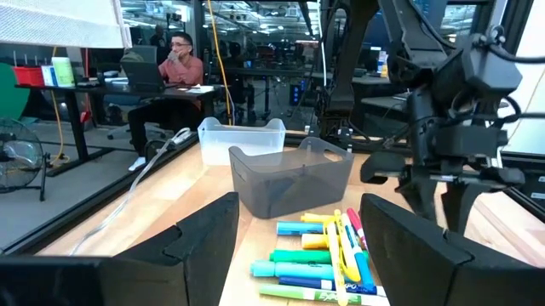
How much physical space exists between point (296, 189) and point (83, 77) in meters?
2.71

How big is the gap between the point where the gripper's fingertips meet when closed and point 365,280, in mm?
222

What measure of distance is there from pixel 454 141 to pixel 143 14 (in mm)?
4137

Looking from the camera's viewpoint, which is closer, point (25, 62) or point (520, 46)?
point (520, 46)

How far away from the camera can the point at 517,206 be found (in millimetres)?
506

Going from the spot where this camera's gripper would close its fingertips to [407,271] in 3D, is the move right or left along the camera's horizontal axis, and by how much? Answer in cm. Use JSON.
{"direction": "right", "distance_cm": 2.6}

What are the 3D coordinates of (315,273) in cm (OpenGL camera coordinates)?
(4.6, -13.1, -30.7)

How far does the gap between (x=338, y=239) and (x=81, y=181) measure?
104.64 inches

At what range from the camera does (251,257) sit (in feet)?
1.14

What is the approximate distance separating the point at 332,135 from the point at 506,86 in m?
0.47

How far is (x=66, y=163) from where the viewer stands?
260.9cm

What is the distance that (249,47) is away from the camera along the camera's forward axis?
12.287 ft

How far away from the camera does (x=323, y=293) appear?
0.28 metres

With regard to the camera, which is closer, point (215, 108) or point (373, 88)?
point (373, 88)

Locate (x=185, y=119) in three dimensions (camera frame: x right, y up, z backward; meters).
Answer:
(-0.839, 0.345, -2.584)

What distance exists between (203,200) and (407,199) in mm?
319

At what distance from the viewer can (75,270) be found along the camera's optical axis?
3.5cm

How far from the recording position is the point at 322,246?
1.156ft

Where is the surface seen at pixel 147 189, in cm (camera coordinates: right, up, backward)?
(-23.2, -6.0, -50.2)

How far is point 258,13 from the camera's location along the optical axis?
376.2cm

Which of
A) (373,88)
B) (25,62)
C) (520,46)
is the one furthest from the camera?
(25,62)

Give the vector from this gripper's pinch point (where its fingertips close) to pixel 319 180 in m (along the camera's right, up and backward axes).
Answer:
(0.062, -0.020, -0.336)

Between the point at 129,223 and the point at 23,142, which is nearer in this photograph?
the point at 129,223

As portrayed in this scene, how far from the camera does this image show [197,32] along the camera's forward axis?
345.7 cm

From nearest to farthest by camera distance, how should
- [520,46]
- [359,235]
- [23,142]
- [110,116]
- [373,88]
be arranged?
[359,235] < [520,46] < [373,88] < [23,142] < [110,116]

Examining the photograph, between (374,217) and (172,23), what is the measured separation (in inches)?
160.75

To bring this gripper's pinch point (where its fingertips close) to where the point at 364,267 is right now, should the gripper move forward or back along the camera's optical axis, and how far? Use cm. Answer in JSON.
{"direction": "forward", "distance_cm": 19.0}
